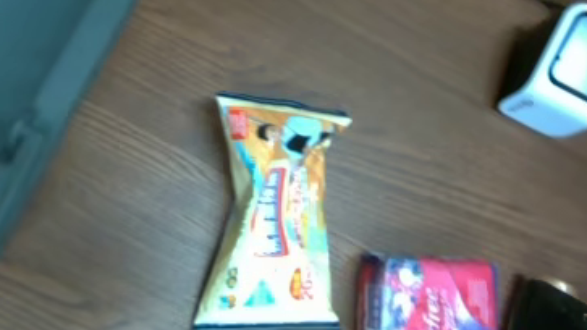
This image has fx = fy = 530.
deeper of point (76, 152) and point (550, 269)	Point (550, 269).
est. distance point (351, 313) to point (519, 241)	21 cm.
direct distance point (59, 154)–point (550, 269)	54 cm.
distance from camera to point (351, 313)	55 cm.
